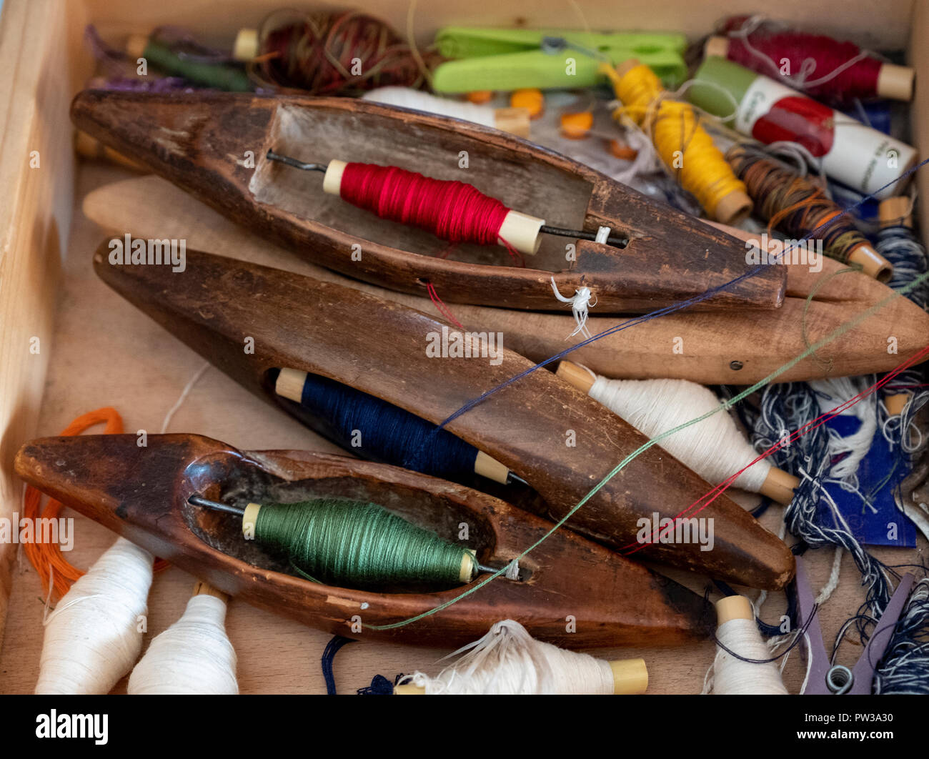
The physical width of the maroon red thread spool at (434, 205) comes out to 1.7 cm.
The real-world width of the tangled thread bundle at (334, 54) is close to 3.0 cm.
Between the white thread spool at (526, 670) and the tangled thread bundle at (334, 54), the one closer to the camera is the white thread spool.
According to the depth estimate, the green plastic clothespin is 53.8 cm from the camera.
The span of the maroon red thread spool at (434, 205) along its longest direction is 7.3 cm.
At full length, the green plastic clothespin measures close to 9.3 cm.
